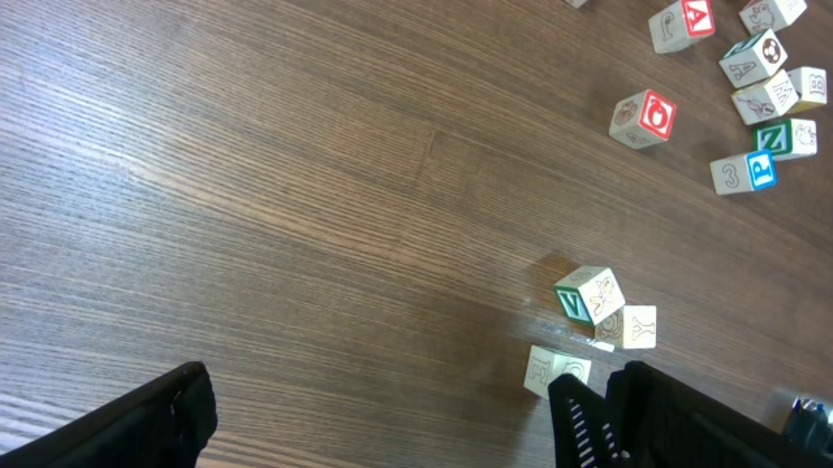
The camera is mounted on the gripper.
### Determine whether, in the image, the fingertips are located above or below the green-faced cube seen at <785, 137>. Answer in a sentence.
The fingertips appear below the green-faced cube seen at <785, 137> in the image.

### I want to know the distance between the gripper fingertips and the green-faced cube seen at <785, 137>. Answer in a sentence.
The green-faced cube seen at <785, 137> lies roughly 0.425 m from the fingertips.

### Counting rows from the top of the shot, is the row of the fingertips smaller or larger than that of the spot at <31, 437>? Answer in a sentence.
The row number is smaller for the fingertips.

